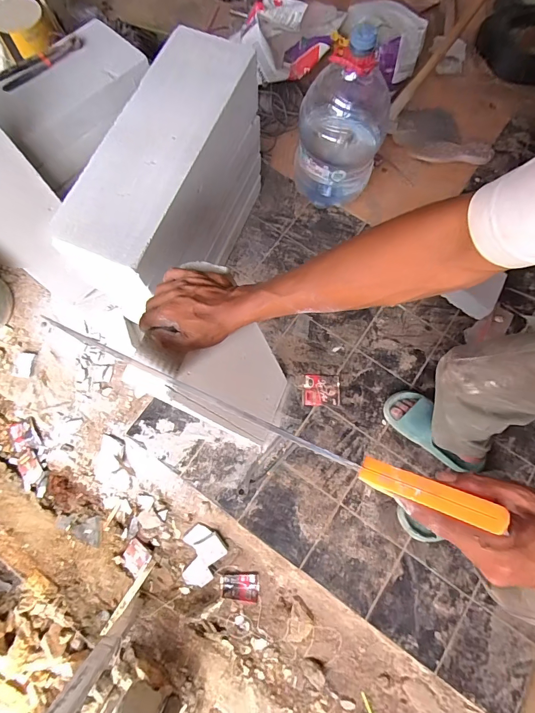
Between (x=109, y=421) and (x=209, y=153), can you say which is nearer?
(x=209, y=153)

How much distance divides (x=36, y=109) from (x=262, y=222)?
65.5cm

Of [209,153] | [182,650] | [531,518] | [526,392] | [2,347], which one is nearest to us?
[531,518]

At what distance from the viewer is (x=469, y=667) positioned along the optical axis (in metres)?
0.90

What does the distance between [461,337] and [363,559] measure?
2.303 feet

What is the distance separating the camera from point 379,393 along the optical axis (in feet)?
3.51

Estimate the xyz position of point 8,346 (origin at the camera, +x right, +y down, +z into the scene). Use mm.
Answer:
(-810, -32, 1136)

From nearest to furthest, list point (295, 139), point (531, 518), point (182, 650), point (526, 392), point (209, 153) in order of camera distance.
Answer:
1. point (531, 518)
2. point (526, 392)
3. point (209, 153)
4. point (182, 650)
5. point (295, 139)

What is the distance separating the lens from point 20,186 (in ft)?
2.77

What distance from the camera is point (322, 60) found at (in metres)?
1.26

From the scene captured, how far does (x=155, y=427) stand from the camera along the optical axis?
40.88 inches

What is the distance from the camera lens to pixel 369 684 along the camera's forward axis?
0.99 meters

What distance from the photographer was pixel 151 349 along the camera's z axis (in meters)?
0.48

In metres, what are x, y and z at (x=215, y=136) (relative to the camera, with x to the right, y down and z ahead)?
(-0.128, -0.546, 0.903)

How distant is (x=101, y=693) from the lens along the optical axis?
0.91m

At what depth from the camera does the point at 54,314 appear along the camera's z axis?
114.2cm

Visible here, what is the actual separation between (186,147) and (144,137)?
0.09m

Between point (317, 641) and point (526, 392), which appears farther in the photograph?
point (317, 641)

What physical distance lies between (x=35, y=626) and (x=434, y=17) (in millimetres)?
2705

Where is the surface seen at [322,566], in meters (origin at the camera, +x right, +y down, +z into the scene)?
(0.143, 0.550, 0.953)

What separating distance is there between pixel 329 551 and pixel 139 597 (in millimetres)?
561

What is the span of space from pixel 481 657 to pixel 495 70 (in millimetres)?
1958
